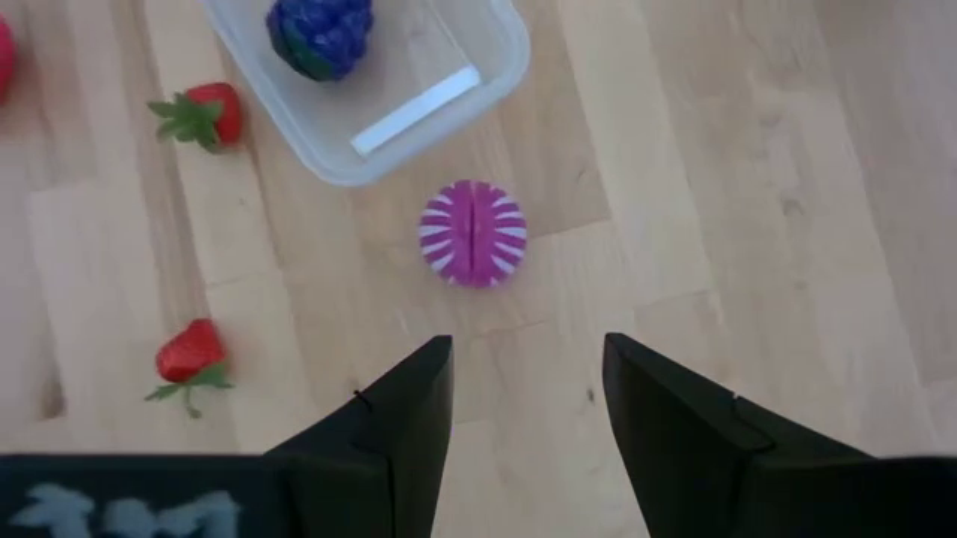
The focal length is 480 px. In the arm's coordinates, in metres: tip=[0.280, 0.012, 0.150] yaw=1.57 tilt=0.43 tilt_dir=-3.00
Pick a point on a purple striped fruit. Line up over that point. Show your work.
Purple striped fruit: at (473, 230)
Where the gripper would land: (518, 323)
Offset right in the picture ~ -0.022 m
Offset up in the picture ~ 0.045 m
Picture right, in the arm's axes = (cos(yaw), sin(yaw)) = (cos(1.57), sin(1.57)) = (0.001, 1.000)
Picture up, in the arm's axes = (-sin(yaw), cos(yaw)) = (-1.000, 0.001)
Move = offset right * picture right + offset up * picture up = -0.022 * (0.001, 1.000) + 0.045 * (-1.000, 0.001) = (-0.045, -0.022) m
New position = tip + move = (0.280, 0.012) + (-0.045, -0.022) = (0.235, -0.010) m
Length of the move = sqrt((-0.045)**2 + (-0.022)**2) = 0.050 m
Lined up before the move (within 0.02 m)? 0.050 >= 0.02, so no
